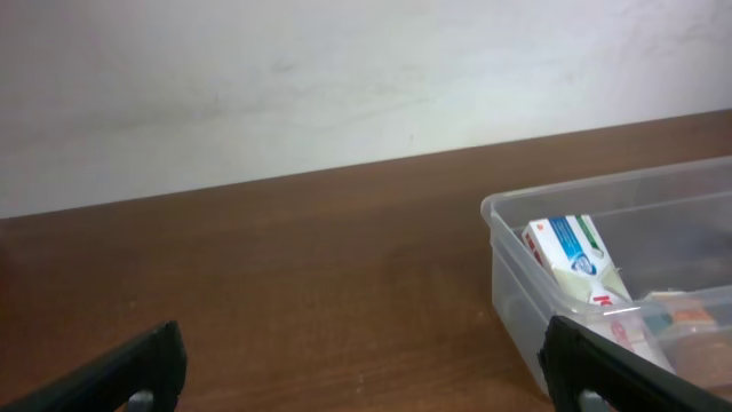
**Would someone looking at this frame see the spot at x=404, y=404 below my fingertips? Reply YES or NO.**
YES.

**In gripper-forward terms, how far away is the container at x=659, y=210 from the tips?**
0.214 meters from the fingertips.

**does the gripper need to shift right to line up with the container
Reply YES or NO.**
YES

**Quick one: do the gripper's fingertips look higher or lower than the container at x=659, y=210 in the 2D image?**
In the 2D image, the gripper's fingertips appear lower than the container at x=659, y=210.

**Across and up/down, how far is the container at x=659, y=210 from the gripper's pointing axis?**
Go 0.253 meters to the right and 0.070 meters down.

